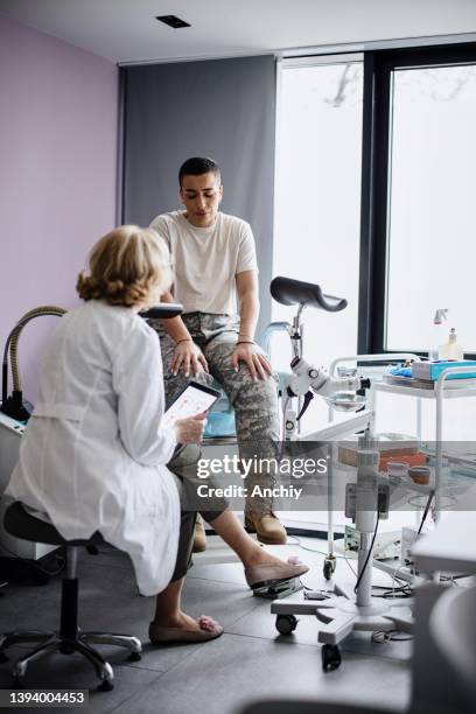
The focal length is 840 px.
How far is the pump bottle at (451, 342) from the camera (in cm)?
312.7
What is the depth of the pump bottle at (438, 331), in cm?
324.7
